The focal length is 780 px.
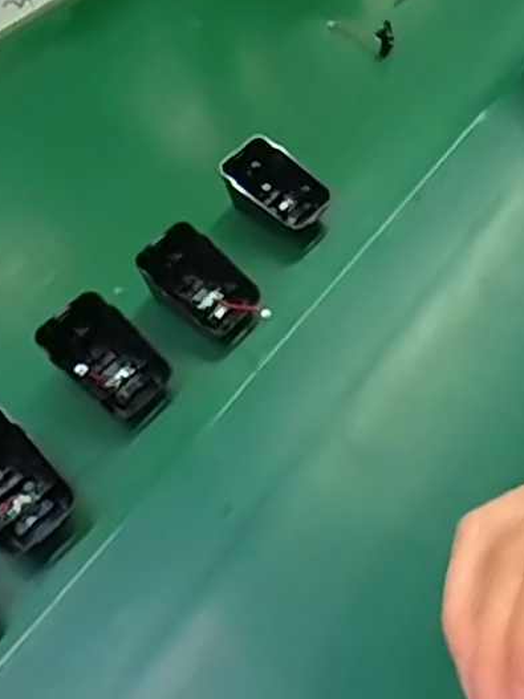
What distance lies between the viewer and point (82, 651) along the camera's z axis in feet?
1.24

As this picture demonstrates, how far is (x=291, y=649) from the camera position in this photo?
380 mm

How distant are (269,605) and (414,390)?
0.14 metres

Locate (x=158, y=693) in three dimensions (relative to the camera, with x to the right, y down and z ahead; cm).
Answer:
(-4.3, 15.1, 37.2)

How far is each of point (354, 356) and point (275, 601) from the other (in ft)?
0.47

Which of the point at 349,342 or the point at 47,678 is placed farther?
the point at 349,342

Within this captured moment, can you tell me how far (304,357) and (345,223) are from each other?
576mm

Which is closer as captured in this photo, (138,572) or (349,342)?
(138,572)

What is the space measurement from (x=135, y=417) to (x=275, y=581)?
0.12m

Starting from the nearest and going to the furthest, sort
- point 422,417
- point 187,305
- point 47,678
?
point 47,678
point 422,417
point 187,305

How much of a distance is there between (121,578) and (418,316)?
8.55 inches

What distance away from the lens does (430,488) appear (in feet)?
1.33

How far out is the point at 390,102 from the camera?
0.97 metres

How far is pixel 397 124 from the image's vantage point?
3.210 ft

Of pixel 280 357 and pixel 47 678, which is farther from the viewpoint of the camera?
pixel 280 357

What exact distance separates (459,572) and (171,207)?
0.86 metres

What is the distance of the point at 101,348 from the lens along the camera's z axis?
460 millimetres

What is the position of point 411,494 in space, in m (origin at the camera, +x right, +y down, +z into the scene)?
(0.078, 0.074, 0.406)

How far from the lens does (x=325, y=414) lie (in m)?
0.44

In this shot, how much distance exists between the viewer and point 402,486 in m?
0.41

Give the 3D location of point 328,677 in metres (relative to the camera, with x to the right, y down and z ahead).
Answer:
(0.032, 0.149, 0.373)

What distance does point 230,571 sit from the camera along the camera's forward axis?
0.40 m

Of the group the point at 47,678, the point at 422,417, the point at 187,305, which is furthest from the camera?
the point at 187,305
